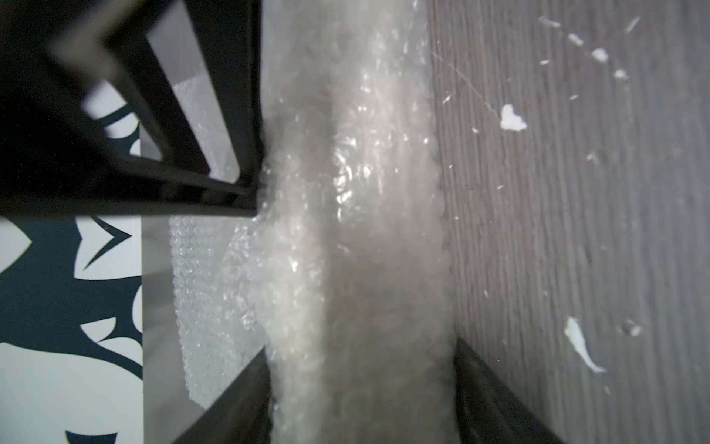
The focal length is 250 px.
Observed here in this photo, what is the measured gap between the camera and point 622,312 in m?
0.073

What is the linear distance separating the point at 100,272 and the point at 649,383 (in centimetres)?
58.4

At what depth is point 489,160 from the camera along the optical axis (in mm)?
94

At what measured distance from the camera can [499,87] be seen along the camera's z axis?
0.303 ft

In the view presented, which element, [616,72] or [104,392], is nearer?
[616,72]

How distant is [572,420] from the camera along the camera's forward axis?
0.260ft

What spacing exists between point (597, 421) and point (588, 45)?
0.109 m

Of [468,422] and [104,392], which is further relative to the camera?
[104,392]

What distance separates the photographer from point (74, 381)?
1.175 ft

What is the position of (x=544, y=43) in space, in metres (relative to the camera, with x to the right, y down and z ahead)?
(0.063, -0.055, 0.085)

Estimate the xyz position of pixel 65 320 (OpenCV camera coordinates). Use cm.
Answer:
(-42.5, 14.3, 35.8)

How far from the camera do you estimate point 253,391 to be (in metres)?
0.072

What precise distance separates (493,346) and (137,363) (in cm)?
55.6

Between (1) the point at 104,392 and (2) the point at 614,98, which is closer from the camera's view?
(2) the point at 614,98

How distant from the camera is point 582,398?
0.078 metres

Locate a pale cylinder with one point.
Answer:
(387, 292)

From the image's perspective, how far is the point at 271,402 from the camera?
85mm

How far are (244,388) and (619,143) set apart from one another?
128 millimetres
